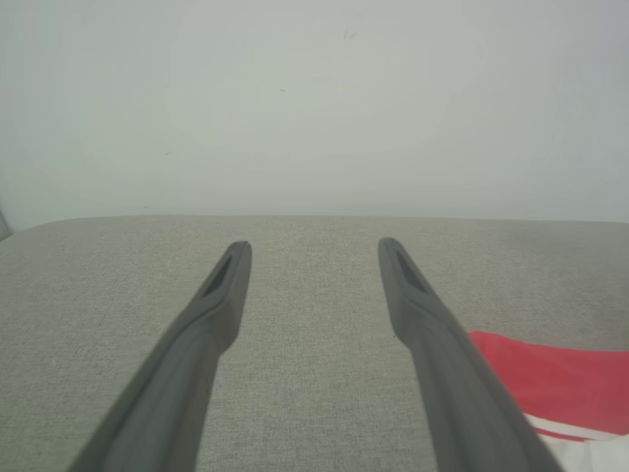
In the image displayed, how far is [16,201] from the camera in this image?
0.639m

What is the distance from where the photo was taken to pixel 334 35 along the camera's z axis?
0.512 m

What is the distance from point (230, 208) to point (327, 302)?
1.344 ft

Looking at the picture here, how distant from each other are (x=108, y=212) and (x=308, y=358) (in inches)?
23.15

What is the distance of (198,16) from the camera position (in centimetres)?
49.1

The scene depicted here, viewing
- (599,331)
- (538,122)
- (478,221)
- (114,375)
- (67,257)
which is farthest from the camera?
(538,122)

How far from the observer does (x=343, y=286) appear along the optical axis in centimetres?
34.0

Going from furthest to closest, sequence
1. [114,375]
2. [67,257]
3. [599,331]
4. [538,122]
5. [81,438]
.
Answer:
[538,122] > [67,257] > [599,331] > [114,375] > [81,438]

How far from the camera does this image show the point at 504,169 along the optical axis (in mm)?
651

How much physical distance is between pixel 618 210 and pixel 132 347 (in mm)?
1009

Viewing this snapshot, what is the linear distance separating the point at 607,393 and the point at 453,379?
0.287 metres

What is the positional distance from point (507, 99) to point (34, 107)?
84.6 centimetres

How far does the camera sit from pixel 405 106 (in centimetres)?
57.4

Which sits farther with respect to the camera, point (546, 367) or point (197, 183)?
point (197, 183)

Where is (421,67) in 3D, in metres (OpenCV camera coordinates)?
(0.187, -0.295, 0.540)

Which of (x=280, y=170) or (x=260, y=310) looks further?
(x=280, y=170)

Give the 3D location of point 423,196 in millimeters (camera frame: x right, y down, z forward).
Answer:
(232, -85, 671)

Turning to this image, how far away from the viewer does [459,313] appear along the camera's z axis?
311 millimetres

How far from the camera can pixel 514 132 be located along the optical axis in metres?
0.610

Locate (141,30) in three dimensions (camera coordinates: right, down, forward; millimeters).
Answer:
(-272, -323, 497)

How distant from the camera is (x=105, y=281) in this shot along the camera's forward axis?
0.340m

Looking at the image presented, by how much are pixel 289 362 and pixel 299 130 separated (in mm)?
440
